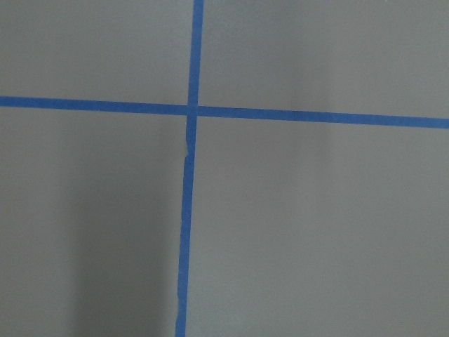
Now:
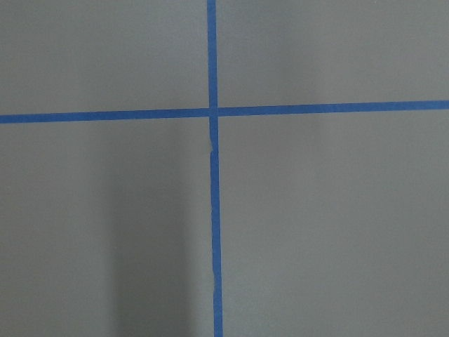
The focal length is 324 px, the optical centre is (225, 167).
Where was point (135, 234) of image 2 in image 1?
[89, 245]
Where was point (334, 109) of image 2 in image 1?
[331, 119]
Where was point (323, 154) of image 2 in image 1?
[313, 169]
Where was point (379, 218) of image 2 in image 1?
[370, 246]
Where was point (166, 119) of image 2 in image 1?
[136, 113]
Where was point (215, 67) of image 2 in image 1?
[198, 58]
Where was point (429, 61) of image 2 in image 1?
[440, 74]
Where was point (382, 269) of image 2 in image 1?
[369, 304]
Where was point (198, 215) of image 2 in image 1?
[165, 228]
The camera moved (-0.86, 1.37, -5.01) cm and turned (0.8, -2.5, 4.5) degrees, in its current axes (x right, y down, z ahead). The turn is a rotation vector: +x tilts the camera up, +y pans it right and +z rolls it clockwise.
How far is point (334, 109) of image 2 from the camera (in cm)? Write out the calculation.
Same point in image 1: (331, 119)
Lens distortion: small
Corrected for the turn = (331, 119) rotated by (-0.8, 2.5, -4.5) degrees = (343, 114)
Disparity in x = 343 - 334 = 9 px, too small to triangulate
Estimated depth ≈ 36.8 cm
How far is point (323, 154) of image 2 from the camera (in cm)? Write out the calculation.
Same point in image 1: (313, 169)
Lens distortion: small
Corrected for the turn = (313, 169) rotated by (-0.8, 2.5, -4.5) degrees = (328, 166)
Disparity in y = 166 - 154 = 12 px
Pixels from centre = 166 - 167 = -1 px
Depth = (focal length × move down - pixels from centre × move ahead) / disparity = (324 × 1.37 - (-1) × (-5.01)) / 12 = (443.88 - 5.01) / 12 = 438.87 / 12 = 36.6 cm
